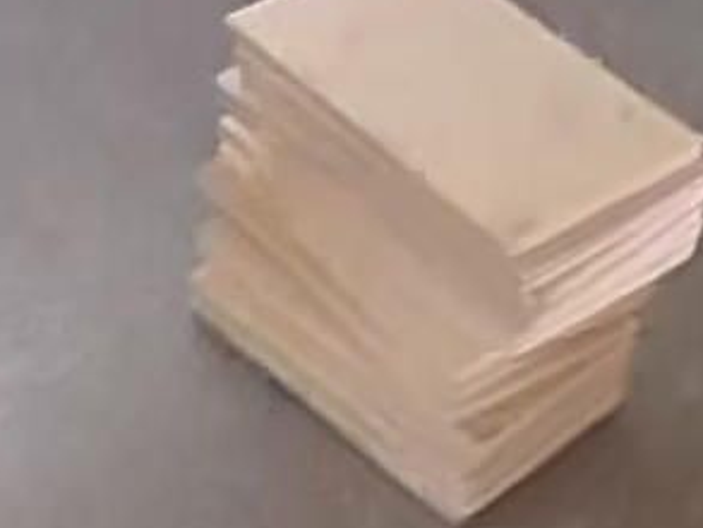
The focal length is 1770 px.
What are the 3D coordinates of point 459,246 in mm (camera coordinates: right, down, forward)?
(44, -7, 728)

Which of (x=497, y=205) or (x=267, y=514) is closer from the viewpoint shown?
(x=497, y=205)

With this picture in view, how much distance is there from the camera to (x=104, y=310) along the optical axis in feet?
2.889

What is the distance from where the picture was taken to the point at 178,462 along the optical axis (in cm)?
82.0

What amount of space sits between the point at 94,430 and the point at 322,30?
0.215 metres

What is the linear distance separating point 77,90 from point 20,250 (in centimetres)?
11.3

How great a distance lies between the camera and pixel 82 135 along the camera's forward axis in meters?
0.959

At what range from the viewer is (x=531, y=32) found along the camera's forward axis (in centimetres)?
79.6

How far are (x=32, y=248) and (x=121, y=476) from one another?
0.155 metres

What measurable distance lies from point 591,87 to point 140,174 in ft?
0.898

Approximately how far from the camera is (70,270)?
2.954 ft

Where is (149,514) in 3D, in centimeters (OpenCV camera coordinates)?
(-9.1, 11.3, 80.0)

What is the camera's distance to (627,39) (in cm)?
112.2

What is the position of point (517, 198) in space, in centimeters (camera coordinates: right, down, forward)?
(6.7, -2.7, 71.6)

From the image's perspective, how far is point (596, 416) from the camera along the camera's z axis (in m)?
0.854

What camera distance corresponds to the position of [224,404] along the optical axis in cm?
84.8

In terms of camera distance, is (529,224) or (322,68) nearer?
(529,224)

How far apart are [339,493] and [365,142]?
0.171 m

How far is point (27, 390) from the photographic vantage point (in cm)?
84.7

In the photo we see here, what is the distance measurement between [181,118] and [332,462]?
0.767ft
